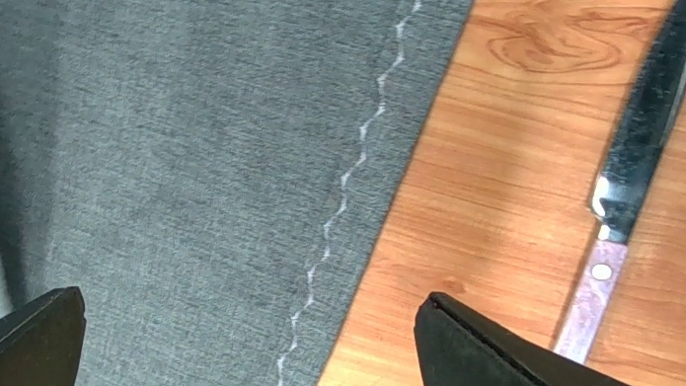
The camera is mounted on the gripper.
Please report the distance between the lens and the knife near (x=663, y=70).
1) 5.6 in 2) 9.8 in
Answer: 2
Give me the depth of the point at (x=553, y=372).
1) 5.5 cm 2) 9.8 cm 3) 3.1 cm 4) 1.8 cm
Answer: 2
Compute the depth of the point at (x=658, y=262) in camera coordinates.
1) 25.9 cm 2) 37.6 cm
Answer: 1
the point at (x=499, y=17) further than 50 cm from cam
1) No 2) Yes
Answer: 1
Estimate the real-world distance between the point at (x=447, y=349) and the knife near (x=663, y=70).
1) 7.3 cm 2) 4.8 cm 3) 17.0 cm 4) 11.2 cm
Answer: 3
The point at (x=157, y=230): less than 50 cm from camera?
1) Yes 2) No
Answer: 1
